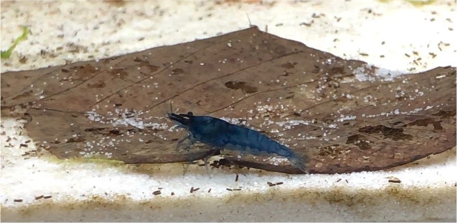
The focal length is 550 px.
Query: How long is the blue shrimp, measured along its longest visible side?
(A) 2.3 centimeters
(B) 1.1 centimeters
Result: (A) 2.3 centimeters
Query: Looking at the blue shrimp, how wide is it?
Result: 0.4 centimeters
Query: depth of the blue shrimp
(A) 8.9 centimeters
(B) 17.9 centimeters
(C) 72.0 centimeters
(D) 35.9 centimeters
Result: (A) 8.9 centimeters
